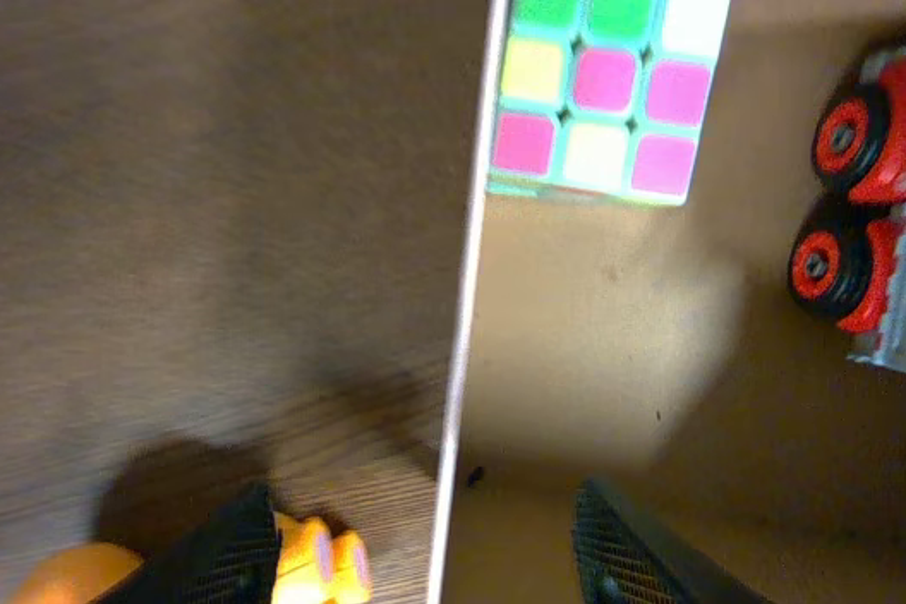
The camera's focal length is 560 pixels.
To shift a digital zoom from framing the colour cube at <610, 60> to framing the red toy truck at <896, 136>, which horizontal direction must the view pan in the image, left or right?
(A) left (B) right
(B) right
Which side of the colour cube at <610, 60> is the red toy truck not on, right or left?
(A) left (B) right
(A) left
